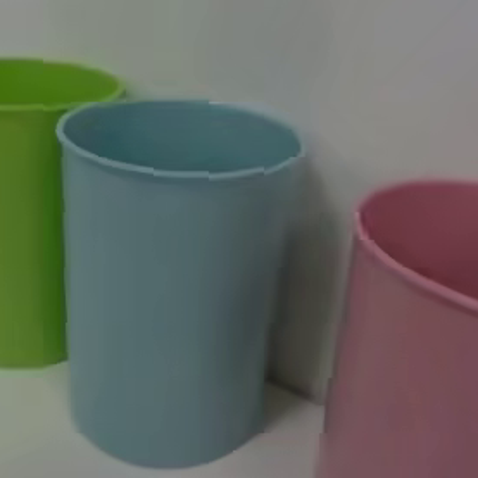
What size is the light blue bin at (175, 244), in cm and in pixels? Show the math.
Actual span ~ 26.7 cm
Edges: (177, 101), (195, 463)
Span in pixels = sqrt((195 - 177)**2 + (463 - 101)**2) = 362 px
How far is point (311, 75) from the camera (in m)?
0.47
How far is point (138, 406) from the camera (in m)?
0.46
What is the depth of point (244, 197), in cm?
40.4
